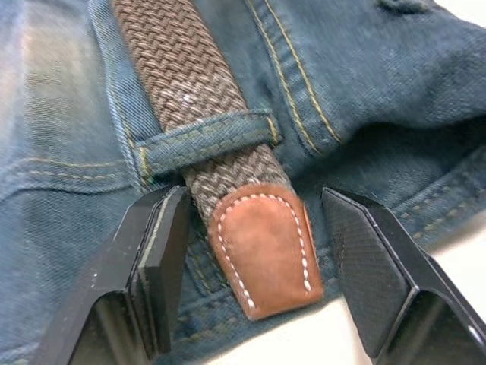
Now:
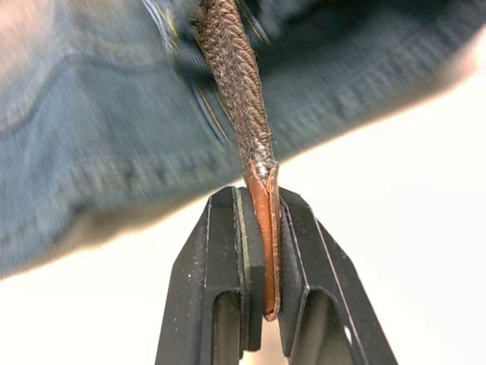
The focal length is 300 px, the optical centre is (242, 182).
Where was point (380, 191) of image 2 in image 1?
hidden
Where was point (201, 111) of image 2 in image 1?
hidden
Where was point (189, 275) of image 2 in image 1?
on the gripper
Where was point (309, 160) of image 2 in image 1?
hidden
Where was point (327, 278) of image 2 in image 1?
on the gripper
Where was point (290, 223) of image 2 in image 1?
on the gripper
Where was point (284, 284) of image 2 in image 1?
on the gripper
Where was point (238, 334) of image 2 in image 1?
on the gripper
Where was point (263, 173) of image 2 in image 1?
moved
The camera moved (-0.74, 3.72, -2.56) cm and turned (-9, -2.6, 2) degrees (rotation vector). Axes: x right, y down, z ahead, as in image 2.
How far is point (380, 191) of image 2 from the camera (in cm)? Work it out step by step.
Match in image 1: hidden, so can't triangulate
Depth by eye ~ 14.2 cm
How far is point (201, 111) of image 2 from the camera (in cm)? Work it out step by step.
Match in image 1: hidden, so can't triangulate
Depth by eye ~ 18.0 cm
